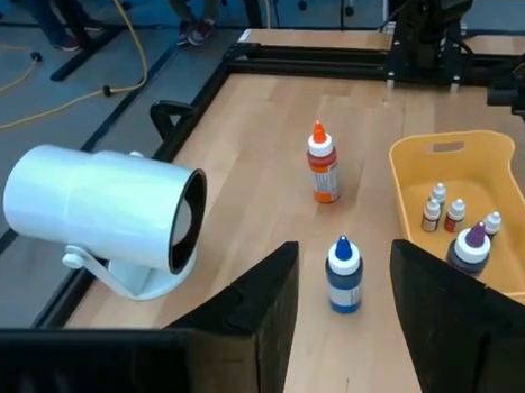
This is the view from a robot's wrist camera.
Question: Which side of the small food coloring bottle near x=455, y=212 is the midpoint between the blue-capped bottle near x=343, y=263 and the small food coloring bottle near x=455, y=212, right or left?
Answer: left

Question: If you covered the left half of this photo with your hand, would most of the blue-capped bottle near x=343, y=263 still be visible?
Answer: yes

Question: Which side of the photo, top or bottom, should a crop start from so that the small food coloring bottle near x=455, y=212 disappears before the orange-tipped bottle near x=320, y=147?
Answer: bottom

